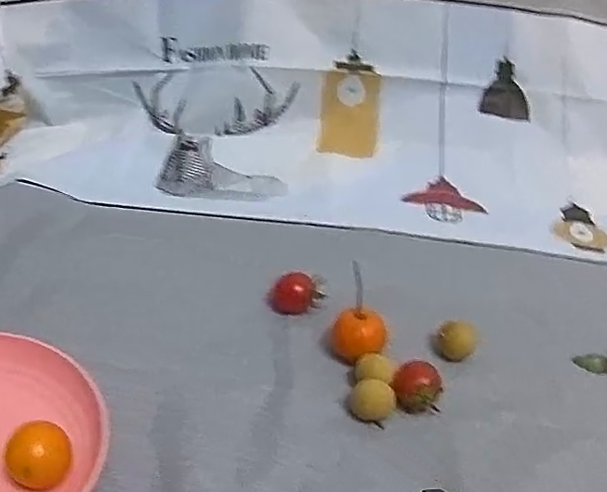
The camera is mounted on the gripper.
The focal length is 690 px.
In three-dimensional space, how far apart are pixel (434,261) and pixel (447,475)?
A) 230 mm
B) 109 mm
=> A)
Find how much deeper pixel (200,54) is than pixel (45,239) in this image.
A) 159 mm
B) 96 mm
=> A)
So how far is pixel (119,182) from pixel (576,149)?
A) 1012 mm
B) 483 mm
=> B)
